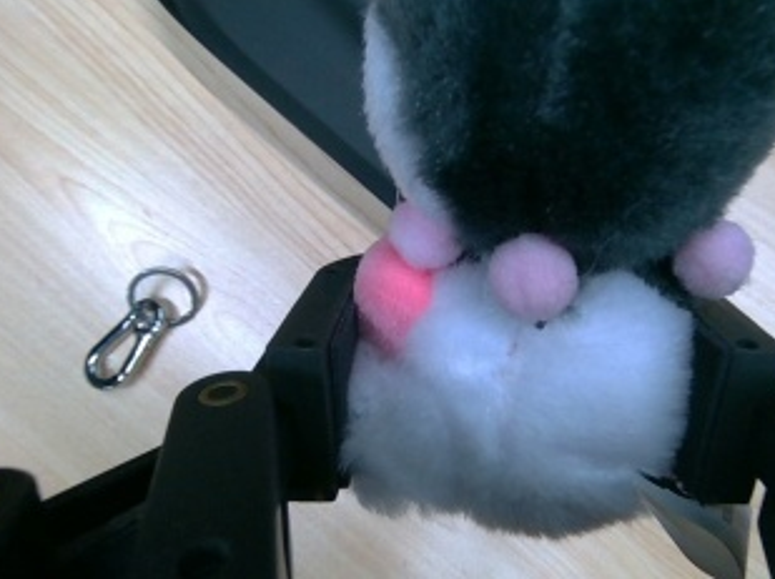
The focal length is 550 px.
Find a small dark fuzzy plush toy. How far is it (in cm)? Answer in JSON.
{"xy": [583, 99], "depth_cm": 6.4}
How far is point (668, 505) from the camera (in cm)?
8.4
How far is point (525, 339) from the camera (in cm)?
8.4
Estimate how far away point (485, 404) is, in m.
0.083
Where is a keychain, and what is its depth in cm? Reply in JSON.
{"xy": [144, 324], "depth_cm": 25.0}
